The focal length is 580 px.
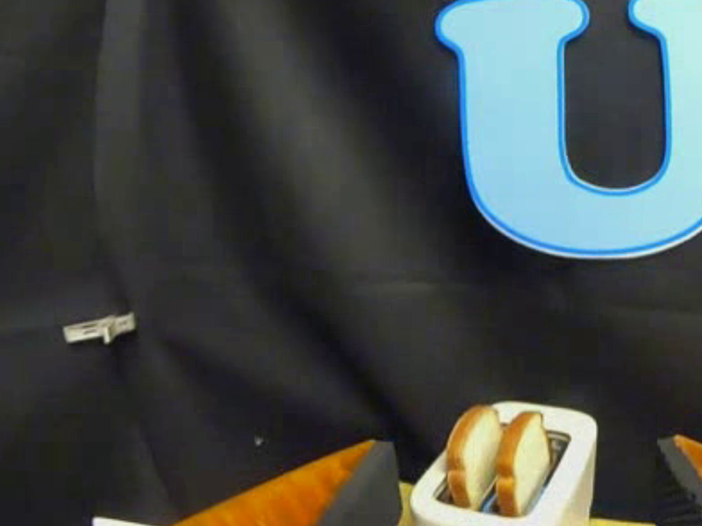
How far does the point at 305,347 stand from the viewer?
0.76 metres

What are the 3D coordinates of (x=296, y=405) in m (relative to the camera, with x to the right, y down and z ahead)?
(-0.085, 0.226, 0.790)

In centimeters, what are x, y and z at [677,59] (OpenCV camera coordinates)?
(30.1, -22.0, 44.4)

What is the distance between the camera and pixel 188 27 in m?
0.72

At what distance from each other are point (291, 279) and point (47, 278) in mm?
356

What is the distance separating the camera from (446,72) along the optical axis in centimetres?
57.2

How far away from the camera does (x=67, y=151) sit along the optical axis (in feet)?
2.41

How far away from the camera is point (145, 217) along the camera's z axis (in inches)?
31.23

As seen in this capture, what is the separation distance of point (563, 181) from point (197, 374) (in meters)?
0.60

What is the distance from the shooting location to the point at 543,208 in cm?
54.9

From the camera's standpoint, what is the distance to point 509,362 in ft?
1.99

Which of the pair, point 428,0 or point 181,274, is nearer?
point 428,0

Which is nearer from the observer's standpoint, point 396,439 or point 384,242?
point 384,242

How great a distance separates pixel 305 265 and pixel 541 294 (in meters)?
0.29

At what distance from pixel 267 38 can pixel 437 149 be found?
28.4 centimetres

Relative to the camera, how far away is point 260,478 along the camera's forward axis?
0.86 m

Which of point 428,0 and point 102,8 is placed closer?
point 428,0
